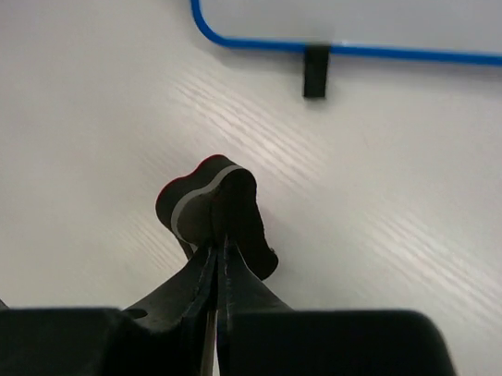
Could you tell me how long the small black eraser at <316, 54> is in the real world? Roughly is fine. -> Measured along its longest side, the small black eraser at <316, 54> is about 3 cm.
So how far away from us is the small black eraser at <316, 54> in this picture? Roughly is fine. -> The z-distance from the camera to the small black eraser at <316, 54> is 20 cm.
